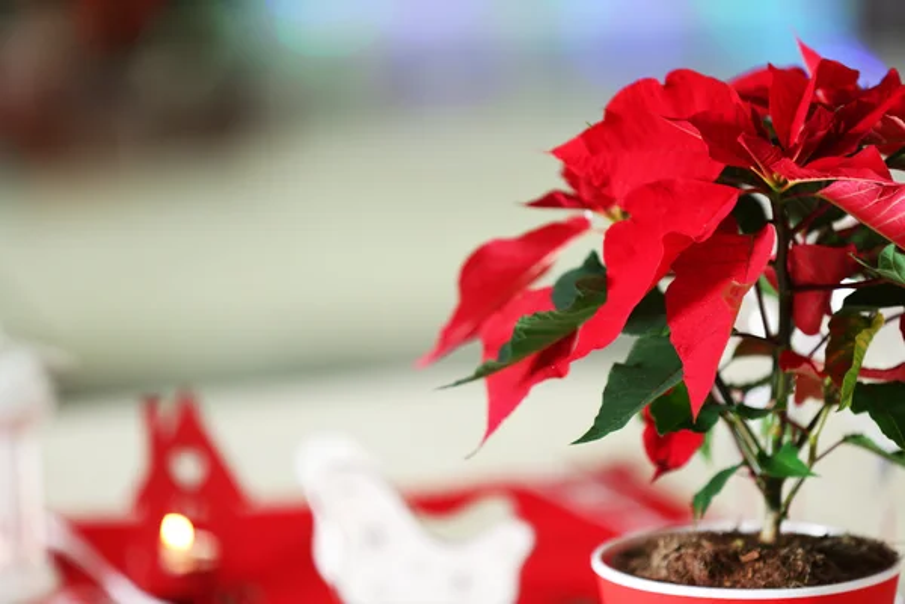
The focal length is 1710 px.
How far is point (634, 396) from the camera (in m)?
0.643
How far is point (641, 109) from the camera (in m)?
0.660
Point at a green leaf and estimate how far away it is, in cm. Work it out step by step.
Position in the image: (545, 328)
Opposite edges: (445, 387), (605, 286)
Size in the image = √((605 − 445)² + (387 − 286)²) = 189 px
Real size ≈ 7.3 cm
Depth = focal length × real size ÷ size in the image = 1710 × 7.3 ÷ 189 = 66.0 cm
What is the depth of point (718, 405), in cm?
67.7
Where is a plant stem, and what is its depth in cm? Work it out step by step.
Position in the image: (779, 376)
Opposite edges: (773, 542), (779, 198)
Size in the image = √((779 − 773)² + (542 − 198)²) = 344 px
Real size ≈ 14.2 cm
Depth = focal length × real size ÷ size in the image = 1710 × 14.2 ÷ 344 = 70.6 cm
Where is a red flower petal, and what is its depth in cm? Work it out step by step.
Position in the image: (712, 301)
Opposite edges: (691, 409), (735, 234)
Size in the image = √((735 − 691)² + (409 − 234)²) = 180 px
Real size ≈ 6.6 cm
Depth = focal length × real size ÷ size in the image = 1710 × 6.6 ÷ 180 = 62.7 cm
